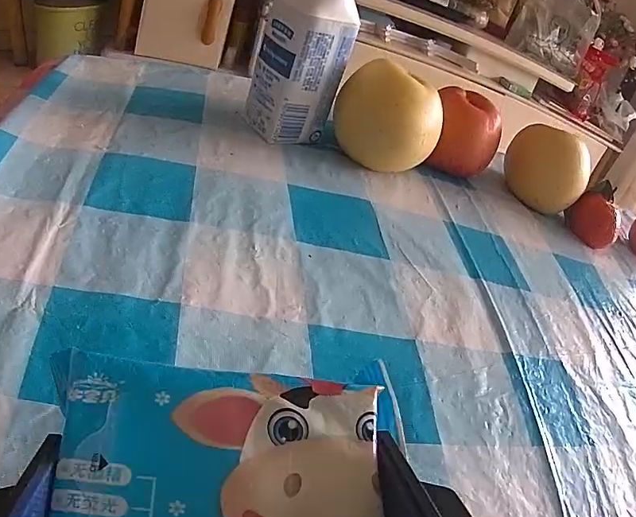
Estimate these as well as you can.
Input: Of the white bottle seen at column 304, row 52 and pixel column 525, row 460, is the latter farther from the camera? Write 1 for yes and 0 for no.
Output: 0
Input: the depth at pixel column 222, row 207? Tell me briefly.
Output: Looks like 26.0cm.
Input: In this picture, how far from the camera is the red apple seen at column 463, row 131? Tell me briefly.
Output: Approximately 36.0cm.
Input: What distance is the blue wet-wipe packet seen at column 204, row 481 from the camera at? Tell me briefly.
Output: Close to 9.1cm.
